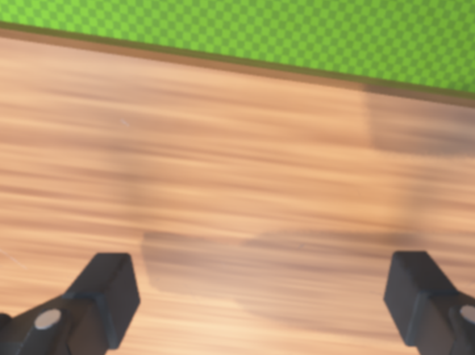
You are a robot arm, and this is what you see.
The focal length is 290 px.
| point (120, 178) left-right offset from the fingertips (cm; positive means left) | 4 |
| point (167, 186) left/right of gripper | left |
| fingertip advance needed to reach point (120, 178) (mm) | 13 |
